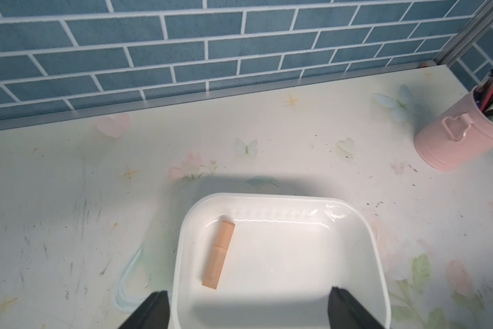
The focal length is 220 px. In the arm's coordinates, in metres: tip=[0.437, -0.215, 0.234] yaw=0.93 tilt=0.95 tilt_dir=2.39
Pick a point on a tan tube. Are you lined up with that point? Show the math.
Tan tube: pixel (225, 233)
Spot straight below the gripper: (224, 291)
Gap right in the picture ~ -0.002 m
Gap up in the picture ~ 0.067 m
Picture right, in the arm's axes = (cos(yaw), sin(yaw)) = (cos(0.93), sin(0.93)) = (0.598, 0.802)
Picture up, in the arm's axes = (-sin(yaw), cos(yaw)) = (-0.802, 0.598)
Move = gap right * picture right + gap up * picture up = -0.002 * (0.598, 0.802) + 0.067 * (-0.802, 0.598) = (-0.055, 0.038) m
Target = tip + move = (0.437, -0.215) + (-0.055, 0.038) = (0.382, -0.177) m
Length of the move = sqrt((-0.055)**2 + 0.038**2) = 0.067 m
Lined up (within 0.02 m)? 0.067 >= 0.02, so no
